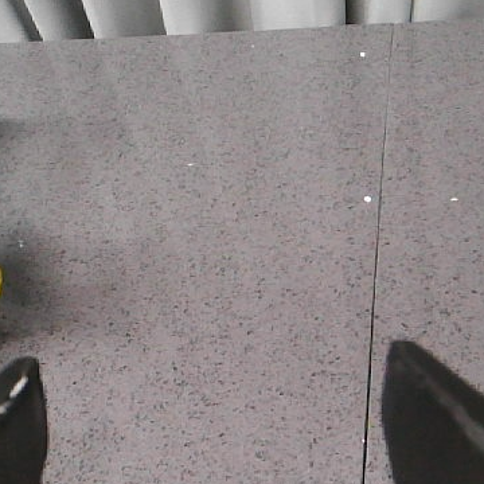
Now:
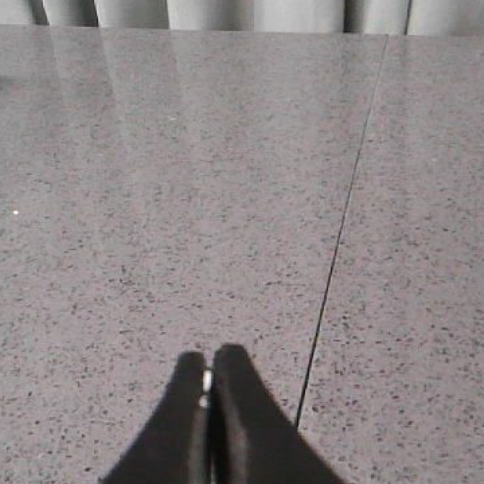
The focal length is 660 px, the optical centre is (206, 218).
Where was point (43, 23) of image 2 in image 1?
[36, 38]
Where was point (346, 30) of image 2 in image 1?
[349, 21]
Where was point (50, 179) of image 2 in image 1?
[84, 257]
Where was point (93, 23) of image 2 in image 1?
[87, 33]
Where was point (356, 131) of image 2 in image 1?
[374, 165]
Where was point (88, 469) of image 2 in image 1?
out of view
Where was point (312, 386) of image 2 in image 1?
out of view
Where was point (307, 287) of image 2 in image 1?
[350, 374]
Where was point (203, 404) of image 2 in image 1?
on the gripper
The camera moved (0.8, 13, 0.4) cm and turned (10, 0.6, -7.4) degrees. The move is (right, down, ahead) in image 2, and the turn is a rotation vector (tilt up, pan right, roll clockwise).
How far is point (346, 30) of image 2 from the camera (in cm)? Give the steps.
Same point in image 1: (349, 21)
Lens distortion: small
Corrected for the turn = (349, 21) rotated by (-10, -0.6, 7.4) degrees = (353, 160)
Disparity in y = 160 - 30 = 130 px
Pixels from centre = 160 - 218 = -58 px
Depth = (focal length × move down - pixels from centre × move ahead) / disparity = (660 × 13 - (-58) × 0.4) / 130 = (8580 - (-23.2)) / 130 = 8603.2 / 130 = 66.2 cm
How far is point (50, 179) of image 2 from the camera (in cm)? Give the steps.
Same point in image 1: (84, 257)
Lens distortion: small
Corrected for the turn = (84, 257) rotated by (-10, -0.6, 7.4) degrees = (62, 358)
Disparity in y = 358 - 179 = 179 px
Pixels from centre = 358 - 218 = 140 px
Depth = (focal length × move down - pixels from centre × move ahead) / disparity = (660 × 13 - 140 × 0.4) / 179 = (8580 - 56) / 179 = 8524 / 179 = 47.6 cm
